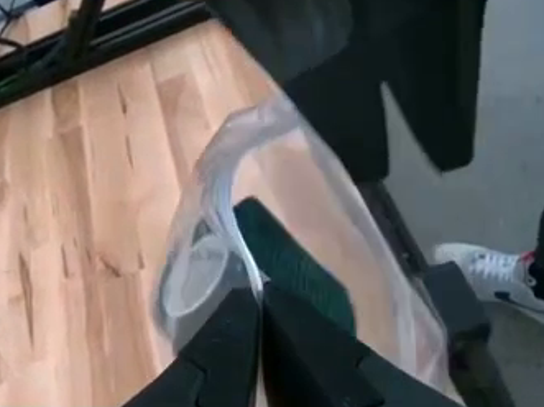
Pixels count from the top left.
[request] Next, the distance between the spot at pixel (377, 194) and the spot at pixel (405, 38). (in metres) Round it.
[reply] 0.28 m
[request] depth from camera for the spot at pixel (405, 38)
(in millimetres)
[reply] 178 mm
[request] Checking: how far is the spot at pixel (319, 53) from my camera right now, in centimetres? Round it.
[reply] 16 cm
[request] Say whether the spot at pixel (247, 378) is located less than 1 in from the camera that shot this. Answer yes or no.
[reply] no
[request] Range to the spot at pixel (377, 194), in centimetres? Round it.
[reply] 45 cm
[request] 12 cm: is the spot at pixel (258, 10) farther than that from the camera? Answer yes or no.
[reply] yes
